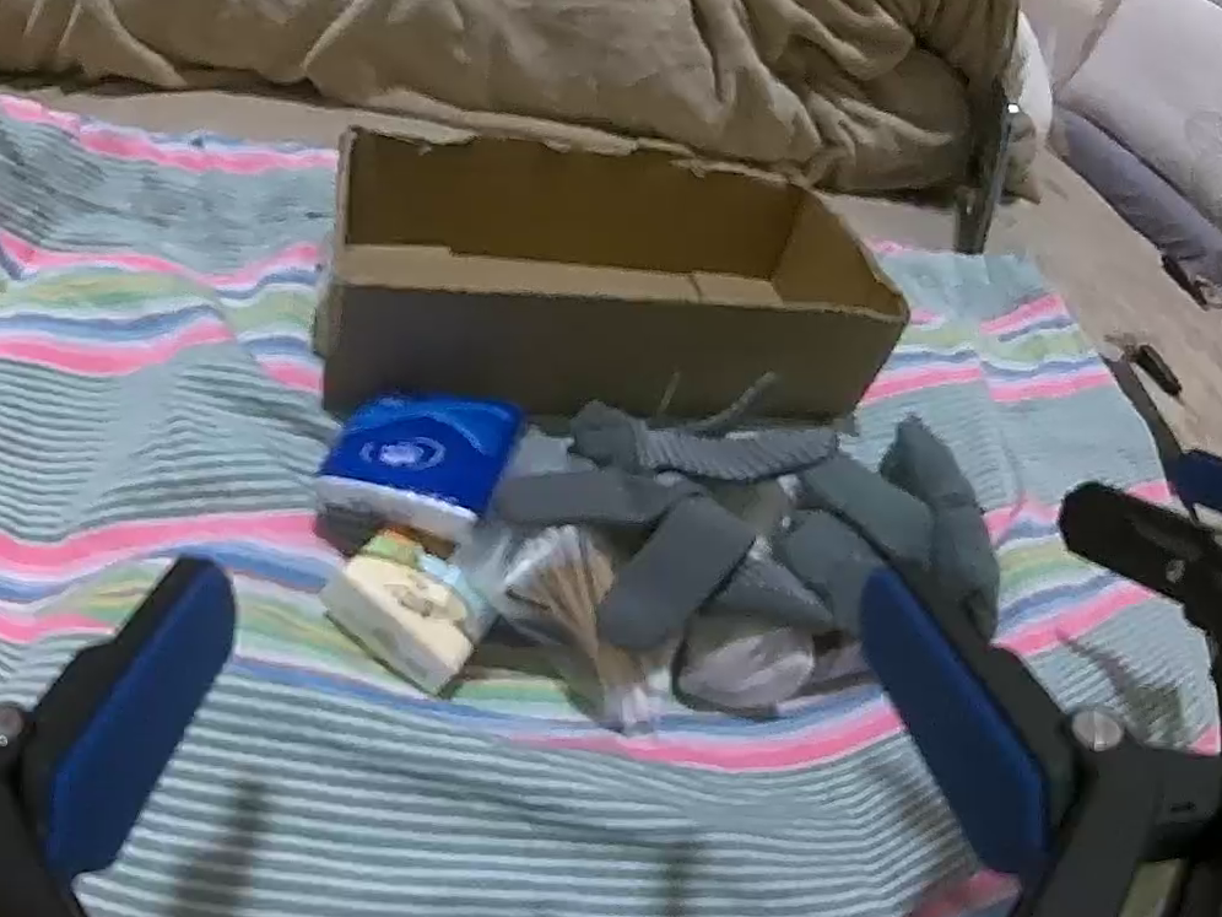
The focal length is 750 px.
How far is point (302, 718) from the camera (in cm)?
16.2
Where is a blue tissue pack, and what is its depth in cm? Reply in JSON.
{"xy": [421, 463], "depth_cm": 23.4}
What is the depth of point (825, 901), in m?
0.17
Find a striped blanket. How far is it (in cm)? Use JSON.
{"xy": [394, 912], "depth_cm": 14.1}
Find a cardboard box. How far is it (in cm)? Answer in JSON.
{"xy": [625, 319], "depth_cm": 27.9}
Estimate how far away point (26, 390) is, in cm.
26.9
